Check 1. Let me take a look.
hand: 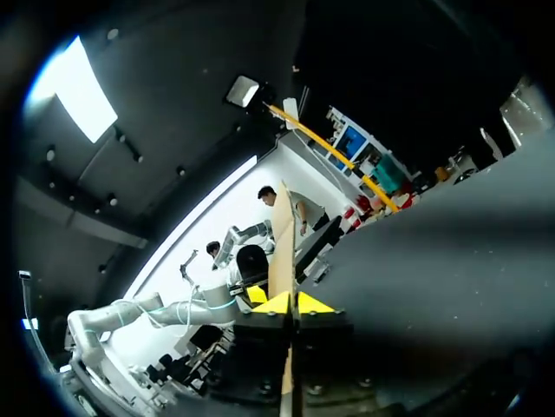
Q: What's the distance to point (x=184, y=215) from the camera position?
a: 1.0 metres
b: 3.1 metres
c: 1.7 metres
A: b
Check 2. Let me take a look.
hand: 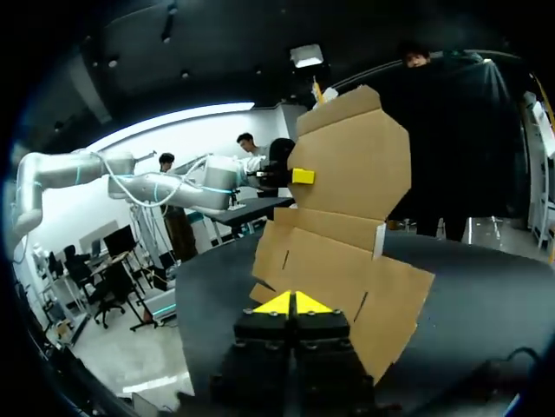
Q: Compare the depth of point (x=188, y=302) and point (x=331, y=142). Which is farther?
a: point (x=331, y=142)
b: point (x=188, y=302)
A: b
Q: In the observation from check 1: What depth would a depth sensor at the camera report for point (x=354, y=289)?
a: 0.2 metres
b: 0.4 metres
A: b
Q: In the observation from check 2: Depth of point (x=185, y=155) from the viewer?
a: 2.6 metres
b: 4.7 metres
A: a
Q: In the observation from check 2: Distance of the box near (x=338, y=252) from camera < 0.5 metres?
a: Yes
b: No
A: a
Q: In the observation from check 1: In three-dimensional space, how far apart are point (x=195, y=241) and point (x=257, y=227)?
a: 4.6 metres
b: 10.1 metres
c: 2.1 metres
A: c
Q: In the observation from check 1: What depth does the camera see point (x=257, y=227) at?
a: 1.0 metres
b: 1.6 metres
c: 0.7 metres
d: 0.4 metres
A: b
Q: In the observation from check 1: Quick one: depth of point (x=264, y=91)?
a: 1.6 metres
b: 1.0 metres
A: b
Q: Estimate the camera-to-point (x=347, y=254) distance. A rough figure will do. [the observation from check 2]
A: 0.2 metres.
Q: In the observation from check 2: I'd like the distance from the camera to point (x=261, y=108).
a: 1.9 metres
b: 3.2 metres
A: b
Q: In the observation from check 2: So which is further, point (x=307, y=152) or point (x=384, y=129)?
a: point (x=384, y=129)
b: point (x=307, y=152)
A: b
